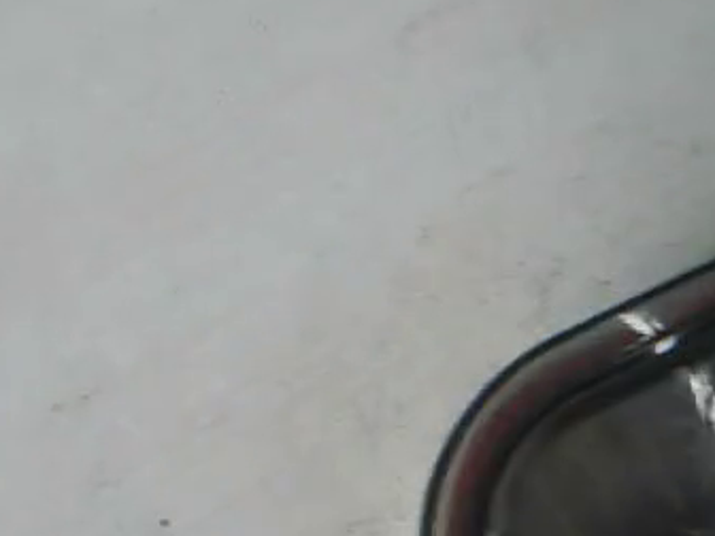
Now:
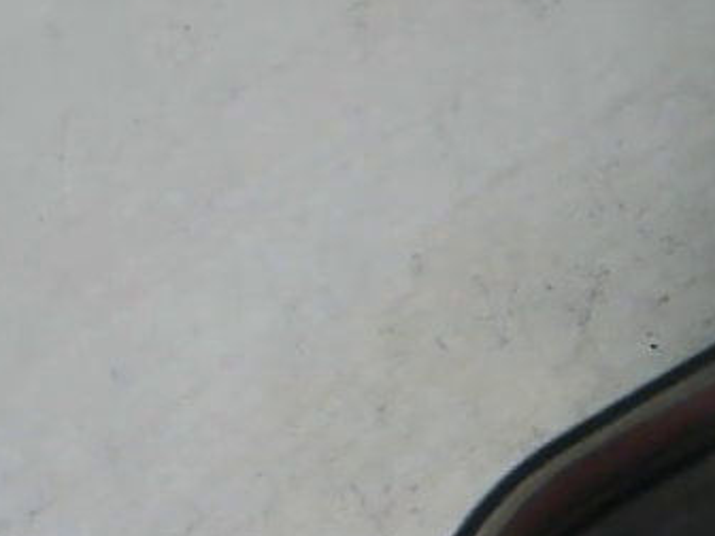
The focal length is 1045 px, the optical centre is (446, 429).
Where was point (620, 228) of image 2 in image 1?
[579, 226]
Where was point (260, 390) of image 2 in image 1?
[286, 317]
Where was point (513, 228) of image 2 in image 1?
[499, 216]
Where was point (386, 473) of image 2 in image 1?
[381, 395]
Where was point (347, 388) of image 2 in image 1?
[357, 324]
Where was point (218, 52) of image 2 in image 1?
[282, 47]
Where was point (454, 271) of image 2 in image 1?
[450, 242]
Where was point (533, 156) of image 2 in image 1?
[519, 163]
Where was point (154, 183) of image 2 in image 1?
[218, 142]
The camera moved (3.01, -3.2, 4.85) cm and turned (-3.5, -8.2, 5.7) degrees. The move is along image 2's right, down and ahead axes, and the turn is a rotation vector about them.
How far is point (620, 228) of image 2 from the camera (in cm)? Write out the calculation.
Match in image 1: (579, 226)
Lens distortion: small
Without the rotation = (579, 226) rotated by (3.5, 8.2, -5.7) degrees = (712, 132)
Parallax in y = 132 - 228 = -96 px
Pixels from centre = 132 - 429 = -297 px
Depth = (focal length * move down - pixels from centre * move ahead) / parallax = (1045 * (-3.2) - (-297) * 4.85) / (-96) = (-3344 - (-1440.45)) / (-96) = -1903.55 / (-96) = 19.8 cm
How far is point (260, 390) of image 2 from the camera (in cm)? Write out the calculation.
Match in image 1: (286, 317)
Lens distortion: small
Without the rotation = (286, 317) rotated by (3.5, 8.2, -5.7) degrees = (423, 263)
Parallax in x = 423 - 260 = 163 px
Pixels from centre = 423 - 446 = -23 px
Depth = (focal length * move right - pixels from centre * move ahead) / parallax = (1045 * 3.01 - (-23) * 4.85) / 163 = (3145.45 - (-111.55)) / 163 = 3257 / 163 = 20.0 cm
